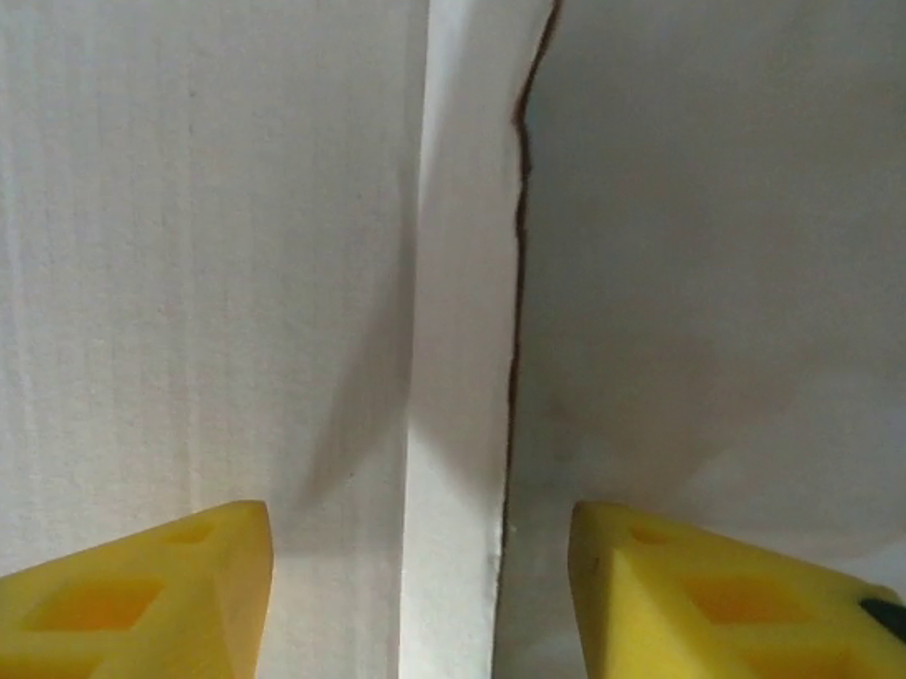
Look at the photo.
side shift to align with the paper box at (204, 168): left by 3.0 cm
Image vertical correction to aim the gripper at the paper box: up
camera range to the paper box: 8.9 cm
